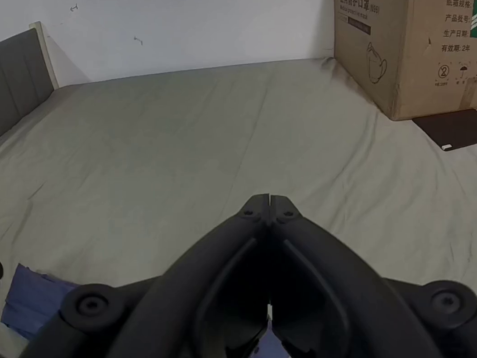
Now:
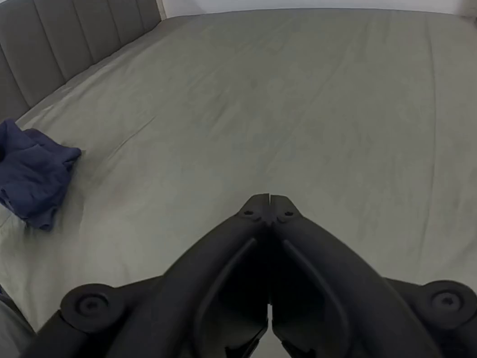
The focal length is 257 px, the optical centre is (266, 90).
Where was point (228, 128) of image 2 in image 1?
[90, 188]
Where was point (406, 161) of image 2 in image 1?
[206, 202]
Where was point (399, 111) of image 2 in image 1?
[213, 163]
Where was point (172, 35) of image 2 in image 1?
[64, 104]
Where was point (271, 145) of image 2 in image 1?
[116, 198]
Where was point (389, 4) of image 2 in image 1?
[246, 58]
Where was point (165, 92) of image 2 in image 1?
[51, 162]
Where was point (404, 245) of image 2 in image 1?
hidden
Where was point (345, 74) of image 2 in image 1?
[181, 136]
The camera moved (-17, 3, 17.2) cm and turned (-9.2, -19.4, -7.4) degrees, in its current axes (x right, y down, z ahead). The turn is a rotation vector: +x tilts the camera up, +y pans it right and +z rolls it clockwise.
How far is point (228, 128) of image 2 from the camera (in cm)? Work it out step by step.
Same point in image 1: (90, 188)
Lens distortion: too large to triangulate
Estimated depth ≈ 43.2 cm
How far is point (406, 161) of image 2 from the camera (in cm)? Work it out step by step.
Same point in image 1: (206, 202)
Lens distortion: too large to triangulate
Estimated depth ≈ 31.9 cm
